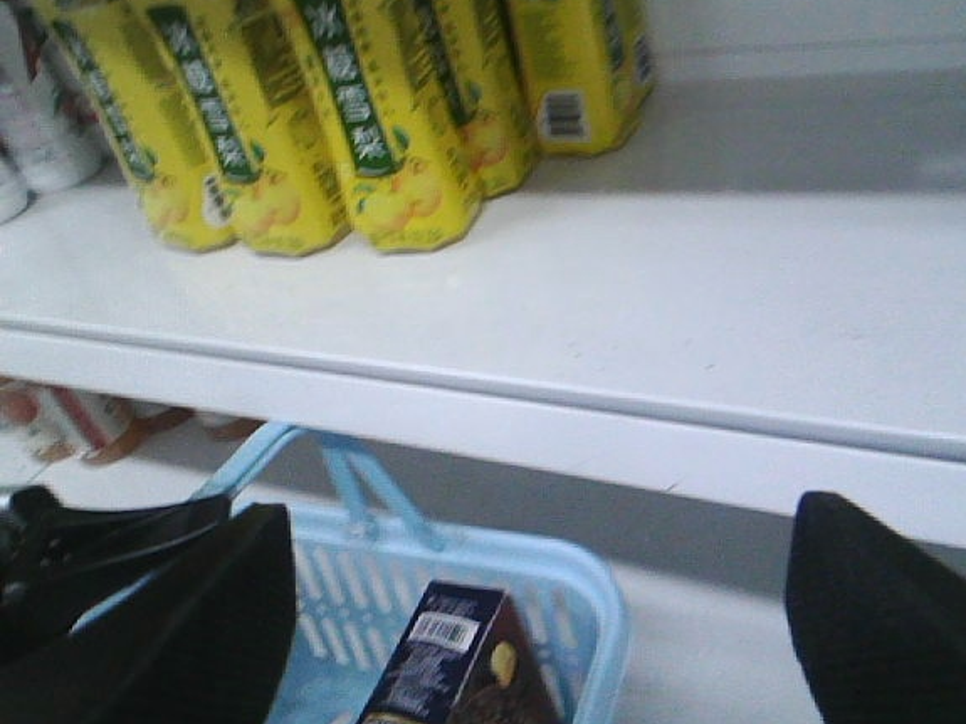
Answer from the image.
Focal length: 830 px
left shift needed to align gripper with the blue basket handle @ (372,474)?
yep
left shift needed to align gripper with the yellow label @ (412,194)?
yep
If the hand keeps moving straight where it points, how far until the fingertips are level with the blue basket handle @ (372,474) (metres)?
approximately 0.272 m
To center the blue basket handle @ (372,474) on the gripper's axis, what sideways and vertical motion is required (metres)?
left 0.081 m; down 0.140 m
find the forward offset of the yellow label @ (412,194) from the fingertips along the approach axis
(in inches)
approximately 12.3 in
